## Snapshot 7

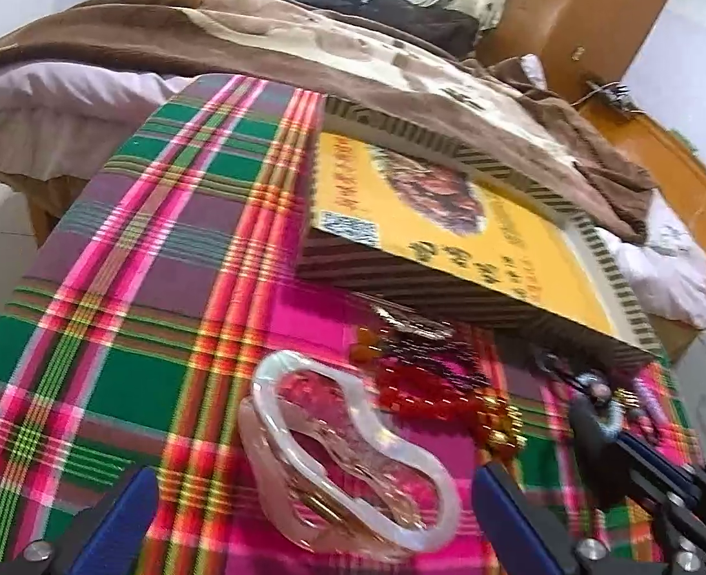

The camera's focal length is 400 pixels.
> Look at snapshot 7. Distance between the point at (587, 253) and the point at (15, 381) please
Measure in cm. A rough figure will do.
around 51 centimeters
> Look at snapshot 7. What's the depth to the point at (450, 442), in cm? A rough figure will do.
around 18 centimeters
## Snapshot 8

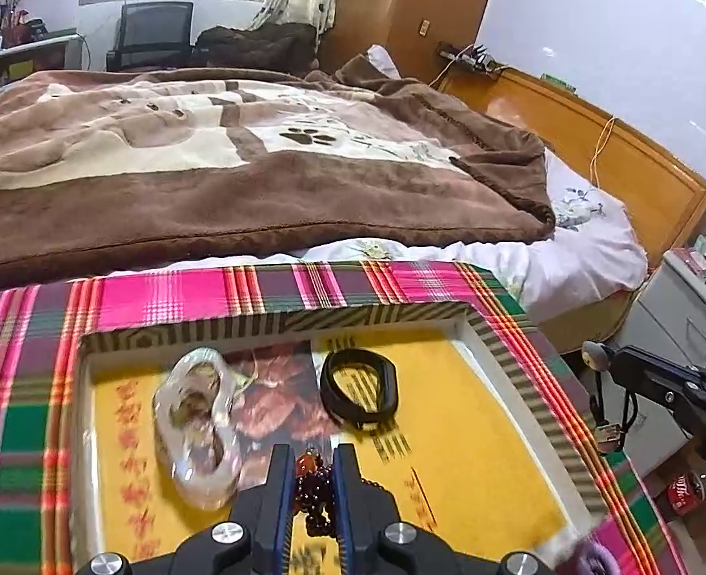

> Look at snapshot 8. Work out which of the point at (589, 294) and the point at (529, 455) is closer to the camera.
the point at (529, 455)
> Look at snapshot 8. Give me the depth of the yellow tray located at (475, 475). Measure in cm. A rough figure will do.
around 25 centimeters
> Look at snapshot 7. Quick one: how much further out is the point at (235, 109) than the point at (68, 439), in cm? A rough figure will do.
around 24 centimeters
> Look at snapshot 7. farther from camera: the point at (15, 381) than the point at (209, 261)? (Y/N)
N
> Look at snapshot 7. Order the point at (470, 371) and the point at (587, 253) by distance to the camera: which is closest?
the point at (470, 371)
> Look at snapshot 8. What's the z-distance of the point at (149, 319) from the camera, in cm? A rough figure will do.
around 29 centimeters
